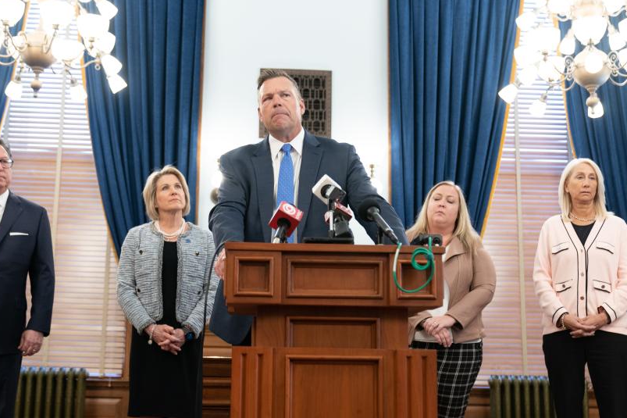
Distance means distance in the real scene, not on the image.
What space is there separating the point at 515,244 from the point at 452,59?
1483mm

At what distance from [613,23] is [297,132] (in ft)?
13.6

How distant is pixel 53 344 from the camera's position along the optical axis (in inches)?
214

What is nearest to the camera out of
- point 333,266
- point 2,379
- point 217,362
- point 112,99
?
point 333,266

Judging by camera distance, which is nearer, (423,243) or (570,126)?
(423,243)

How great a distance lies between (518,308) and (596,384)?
2.03 metres

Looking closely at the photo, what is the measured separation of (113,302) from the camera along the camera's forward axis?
216 inches

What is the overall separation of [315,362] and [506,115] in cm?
412

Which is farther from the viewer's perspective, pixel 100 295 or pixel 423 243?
pixel 100 295

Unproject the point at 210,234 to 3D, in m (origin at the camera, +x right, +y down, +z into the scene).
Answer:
(-0.56, 0.13, 4.09)

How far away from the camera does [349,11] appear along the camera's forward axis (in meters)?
5.89

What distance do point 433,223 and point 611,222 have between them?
35.2 inches

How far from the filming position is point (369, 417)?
2.00 m

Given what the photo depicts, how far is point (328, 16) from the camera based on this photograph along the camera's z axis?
5867 mm

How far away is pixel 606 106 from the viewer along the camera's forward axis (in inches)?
227

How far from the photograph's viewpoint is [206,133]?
5616 mm

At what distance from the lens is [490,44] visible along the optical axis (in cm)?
579

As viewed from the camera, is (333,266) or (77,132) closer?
(333,266)

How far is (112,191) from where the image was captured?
544 cm

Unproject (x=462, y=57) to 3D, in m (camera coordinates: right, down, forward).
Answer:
(1.13, -1.15, 5.78)

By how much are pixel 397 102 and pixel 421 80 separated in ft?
0.83

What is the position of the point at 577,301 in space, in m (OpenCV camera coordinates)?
(1.28, 0.45, 3.74)

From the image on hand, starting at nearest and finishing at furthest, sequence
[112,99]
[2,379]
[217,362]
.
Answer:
[2,379], [217,362], [112,99]
